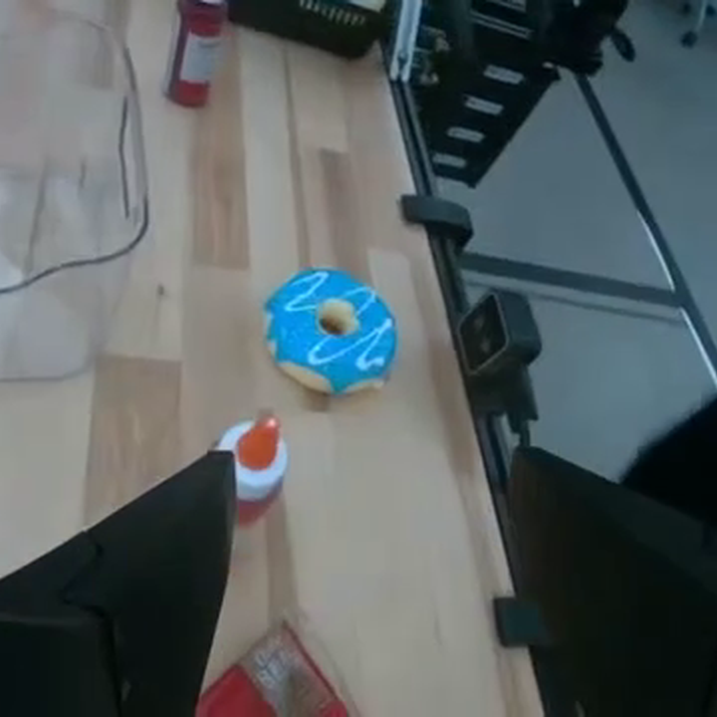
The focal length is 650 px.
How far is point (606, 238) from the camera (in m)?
2.152
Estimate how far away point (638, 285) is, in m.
2.064
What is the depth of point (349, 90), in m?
0.572
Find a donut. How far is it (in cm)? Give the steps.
Location: (329, 319)
Endpoints: (265, 331), (395, 331)
Size in the image = 395 - 265 = 130 px
True size: about 8.0 cm
Distance from the camera = focal length * true size / size in the image = 650 * 8.0 / 130 = 40.0 cm
